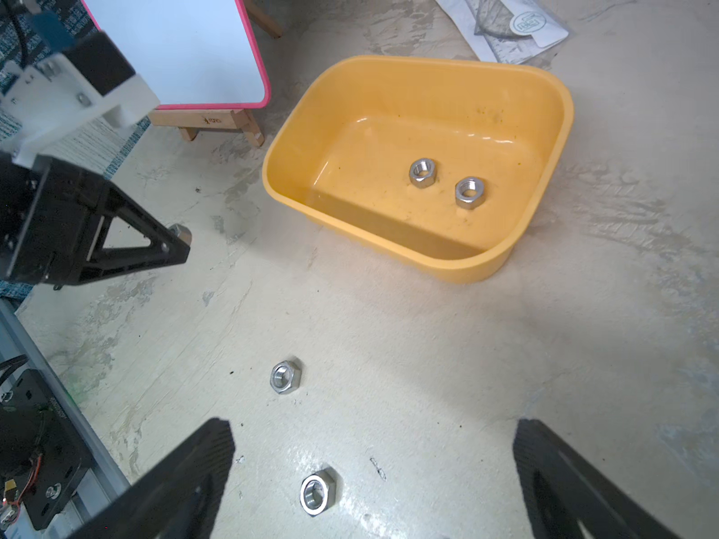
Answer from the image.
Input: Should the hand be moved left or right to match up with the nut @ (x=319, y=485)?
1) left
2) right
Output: 1) left
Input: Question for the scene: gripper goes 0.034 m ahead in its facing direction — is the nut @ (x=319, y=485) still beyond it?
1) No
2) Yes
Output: 2) Yes
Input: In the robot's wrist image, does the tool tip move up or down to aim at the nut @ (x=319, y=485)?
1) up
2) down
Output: 2) down
